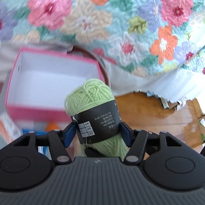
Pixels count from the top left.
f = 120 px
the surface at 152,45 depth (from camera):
0.346 metres
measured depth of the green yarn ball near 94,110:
0.123 metres
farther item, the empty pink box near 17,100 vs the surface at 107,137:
the empty pink box near 17,100
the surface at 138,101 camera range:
0.685 metres
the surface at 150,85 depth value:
0.672 metres
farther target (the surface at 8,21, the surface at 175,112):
the surface at 175,112
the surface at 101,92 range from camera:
0.132 metres
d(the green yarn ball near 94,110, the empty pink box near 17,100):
0.324 metres
